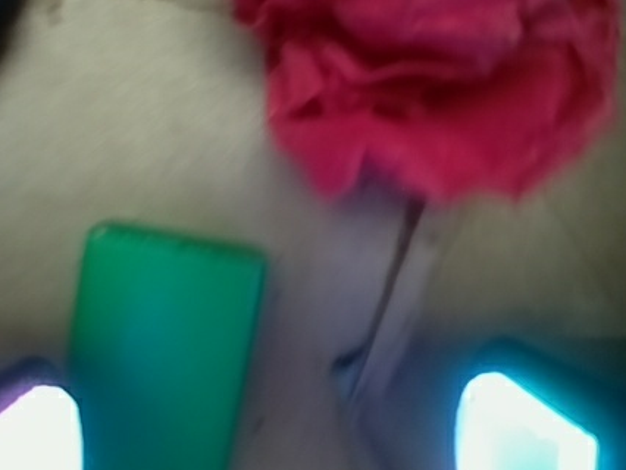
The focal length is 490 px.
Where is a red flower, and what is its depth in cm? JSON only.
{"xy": [428, 0], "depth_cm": 5.3}
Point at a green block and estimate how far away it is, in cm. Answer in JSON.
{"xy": [168, 309], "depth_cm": 8.1}
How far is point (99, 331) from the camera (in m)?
0.082
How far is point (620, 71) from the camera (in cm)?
8.3
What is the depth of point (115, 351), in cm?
8.2
